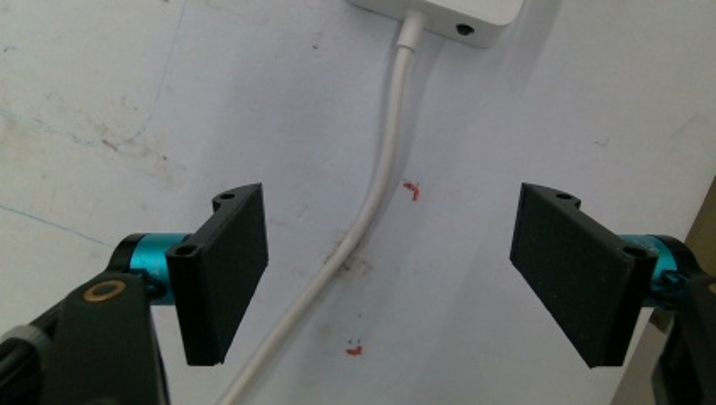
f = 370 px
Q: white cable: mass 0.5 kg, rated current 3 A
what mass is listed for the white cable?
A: The white cable's mass is listed as 0.5 kg.
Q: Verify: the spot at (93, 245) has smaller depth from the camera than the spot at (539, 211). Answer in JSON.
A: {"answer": false}
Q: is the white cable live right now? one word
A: Unknown
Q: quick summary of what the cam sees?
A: Two black gripper fingers with teal joints are open above a scuffed white surface, with a white cable running between them to a white device at the top edge.
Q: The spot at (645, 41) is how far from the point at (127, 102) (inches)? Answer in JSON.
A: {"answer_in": 11.0}
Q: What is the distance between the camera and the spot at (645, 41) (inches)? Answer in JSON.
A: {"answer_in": 7.4}
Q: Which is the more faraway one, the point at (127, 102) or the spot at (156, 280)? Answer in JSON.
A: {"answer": "point at (127, 102)"}
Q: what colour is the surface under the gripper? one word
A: White
